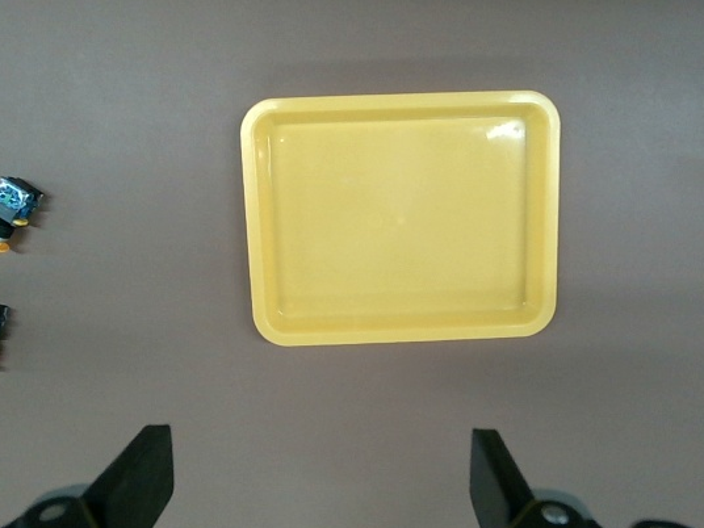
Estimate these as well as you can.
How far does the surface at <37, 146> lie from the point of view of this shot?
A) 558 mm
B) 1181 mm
A
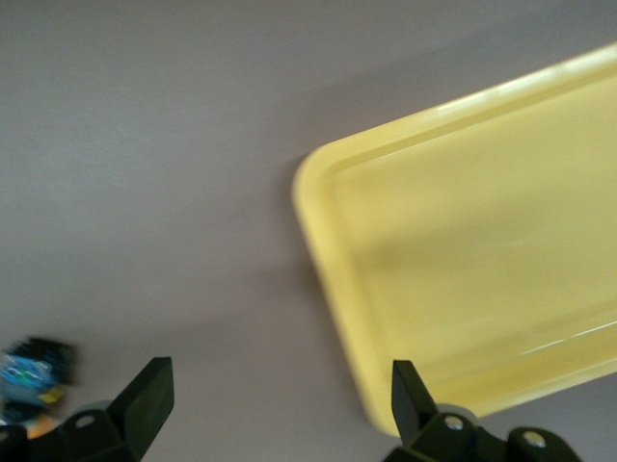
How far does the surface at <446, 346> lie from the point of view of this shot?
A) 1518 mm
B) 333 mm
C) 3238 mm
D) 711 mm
B
